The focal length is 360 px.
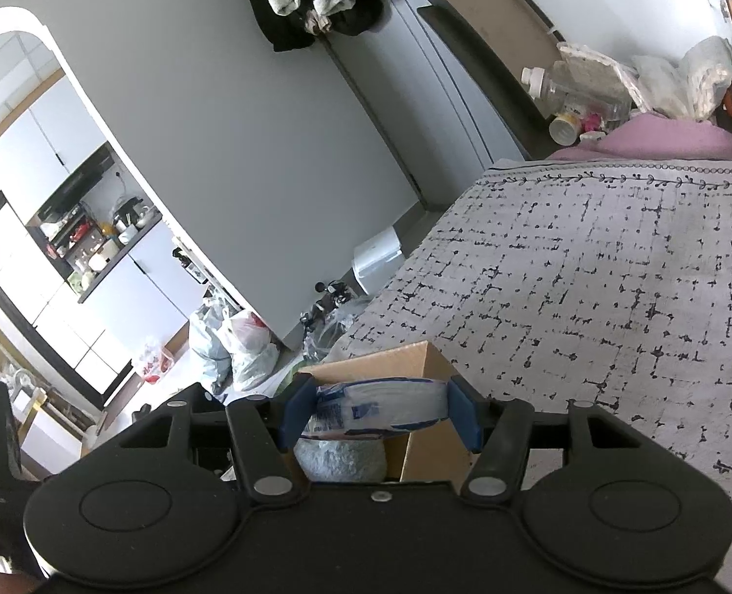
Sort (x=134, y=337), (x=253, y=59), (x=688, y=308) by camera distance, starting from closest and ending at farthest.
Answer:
1. (x=688, y=308)
2. (x=253, y=59)
3. (x=134, y=337)

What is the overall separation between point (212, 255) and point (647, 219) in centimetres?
124.1

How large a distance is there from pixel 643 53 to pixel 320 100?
45.54 inches

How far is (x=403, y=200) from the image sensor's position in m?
1.600

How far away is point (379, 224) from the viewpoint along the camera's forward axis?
1.558 metres

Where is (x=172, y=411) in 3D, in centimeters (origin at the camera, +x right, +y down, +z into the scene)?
(-5.0, 2.9, 8.1)

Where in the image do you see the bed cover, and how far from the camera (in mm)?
(615, 289), 292 mm

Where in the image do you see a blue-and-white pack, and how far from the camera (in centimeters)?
(380, 406), 12.6 centimeters

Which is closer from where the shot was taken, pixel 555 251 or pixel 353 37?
pixel 555 251

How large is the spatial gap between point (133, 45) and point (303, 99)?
2.345 feet

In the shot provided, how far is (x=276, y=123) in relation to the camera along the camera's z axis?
4.033 ft

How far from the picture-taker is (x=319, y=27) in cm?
98.5

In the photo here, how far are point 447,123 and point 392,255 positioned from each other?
1.734 ft

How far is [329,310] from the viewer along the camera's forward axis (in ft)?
4.421

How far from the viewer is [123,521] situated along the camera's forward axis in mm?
40

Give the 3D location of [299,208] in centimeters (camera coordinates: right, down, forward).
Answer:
(-25.4, -33.8, 135.4)

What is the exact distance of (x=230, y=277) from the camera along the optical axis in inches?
49.60

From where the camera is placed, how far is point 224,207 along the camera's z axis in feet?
3.926

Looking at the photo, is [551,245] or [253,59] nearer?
[551,245]
